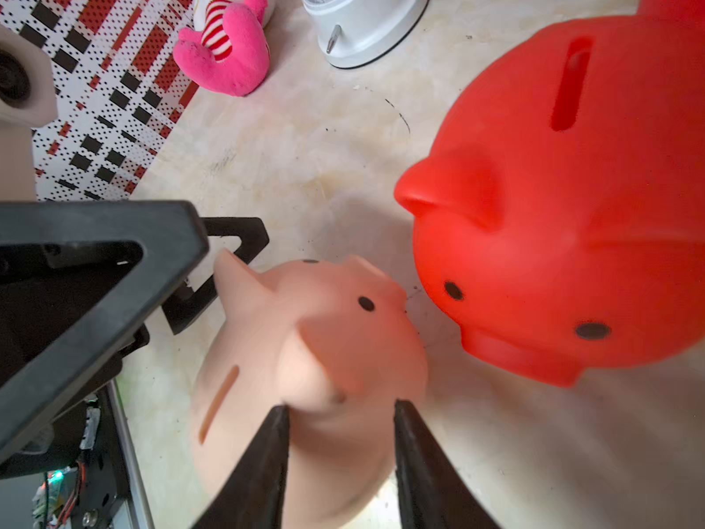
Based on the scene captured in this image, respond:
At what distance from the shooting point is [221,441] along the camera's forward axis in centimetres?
9.8

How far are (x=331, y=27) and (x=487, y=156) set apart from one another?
0.813ft

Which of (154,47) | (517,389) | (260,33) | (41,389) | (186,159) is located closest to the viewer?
(41,389)

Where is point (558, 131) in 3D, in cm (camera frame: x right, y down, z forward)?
(5.8, -3.5, 8.7)

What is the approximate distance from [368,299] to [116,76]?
21.75 inches

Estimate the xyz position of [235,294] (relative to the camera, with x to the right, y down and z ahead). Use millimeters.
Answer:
(-47, 11, 116)

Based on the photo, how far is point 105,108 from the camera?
1.429 ft

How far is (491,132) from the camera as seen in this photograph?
3.83 inches

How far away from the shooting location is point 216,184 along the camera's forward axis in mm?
348

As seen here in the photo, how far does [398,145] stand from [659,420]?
20.6 centimetres

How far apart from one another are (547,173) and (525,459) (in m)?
0.130

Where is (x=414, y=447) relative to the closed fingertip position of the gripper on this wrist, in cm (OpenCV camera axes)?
(2.1, -0.4, -1.6)

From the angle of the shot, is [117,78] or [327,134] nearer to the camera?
[327,134]

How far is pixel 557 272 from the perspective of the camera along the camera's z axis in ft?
0.270

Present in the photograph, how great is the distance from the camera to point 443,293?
11.4cm

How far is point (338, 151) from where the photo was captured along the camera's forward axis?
10.51 inches

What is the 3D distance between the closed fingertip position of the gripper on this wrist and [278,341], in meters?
0.033

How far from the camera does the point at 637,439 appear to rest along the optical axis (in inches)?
5.22

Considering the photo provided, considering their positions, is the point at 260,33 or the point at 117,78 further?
the point at 117,78

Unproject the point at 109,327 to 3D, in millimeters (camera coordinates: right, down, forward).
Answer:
(-64, 16, 75)

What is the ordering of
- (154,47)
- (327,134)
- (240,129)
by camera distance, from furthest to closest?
(154,47) → (240,129) → (327,134)

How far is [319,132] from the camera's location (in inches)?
11.31

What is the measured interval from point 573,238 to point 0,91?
20.3 centimetres

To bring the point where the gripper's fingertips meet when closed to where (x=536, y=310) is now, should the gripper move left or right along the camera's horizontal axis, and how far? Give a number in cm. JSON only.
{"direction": "right", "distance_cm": 5.8}

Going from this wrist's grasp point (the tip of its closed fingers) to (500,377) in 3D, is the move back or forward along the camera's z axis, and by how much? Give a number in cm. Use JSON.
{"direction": "forward", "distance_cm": 6.5}

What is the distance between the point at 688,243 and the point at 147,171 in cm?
58.6

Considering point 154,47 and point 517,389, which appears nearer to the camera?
point 517,389
